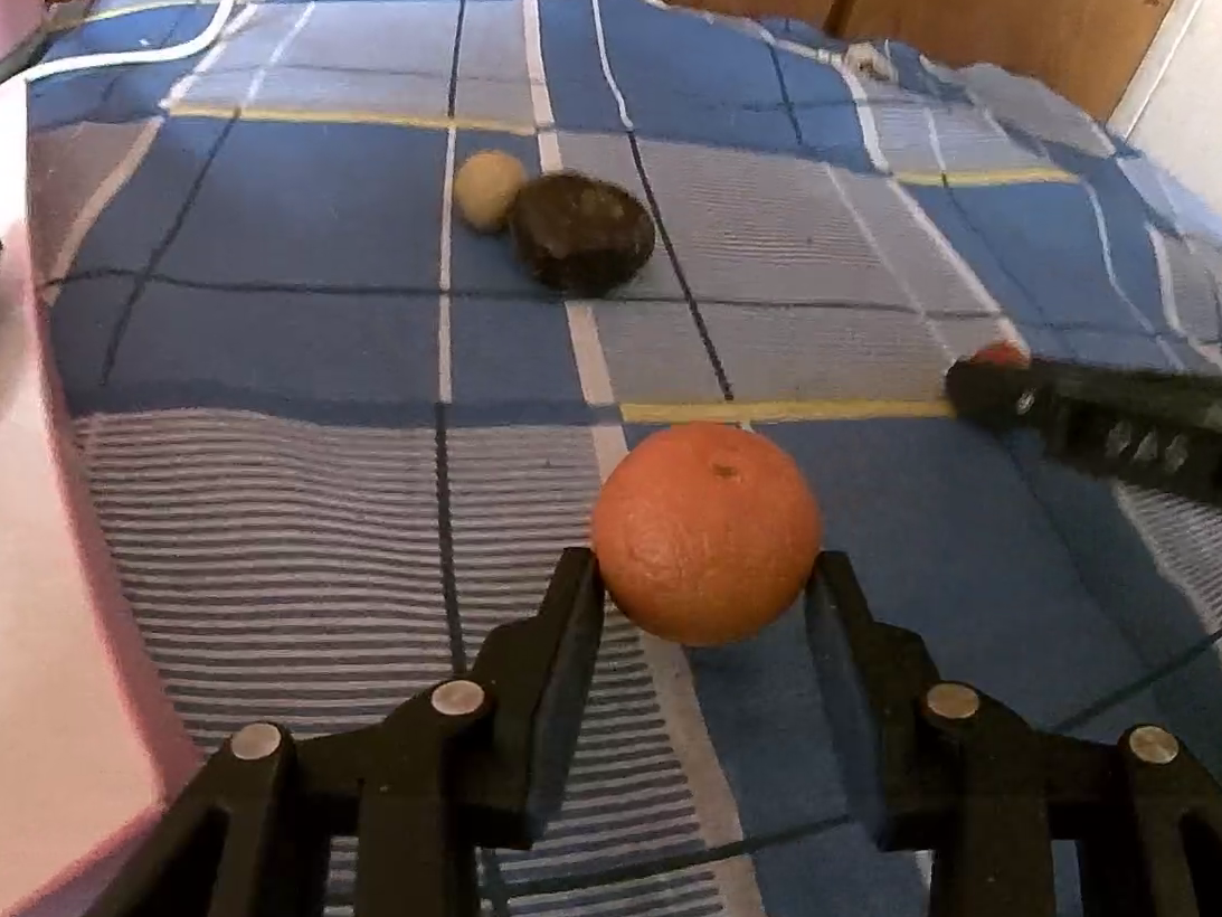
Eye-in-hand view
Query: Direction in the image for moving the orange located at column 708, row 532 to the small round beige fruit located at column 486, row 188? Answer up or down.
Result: up
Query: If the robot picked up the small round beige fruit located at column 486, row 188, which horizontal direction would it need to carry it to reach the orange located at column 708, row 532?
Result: right
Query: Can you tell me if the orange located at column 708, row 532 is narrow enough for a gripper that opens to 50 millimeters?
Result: yes
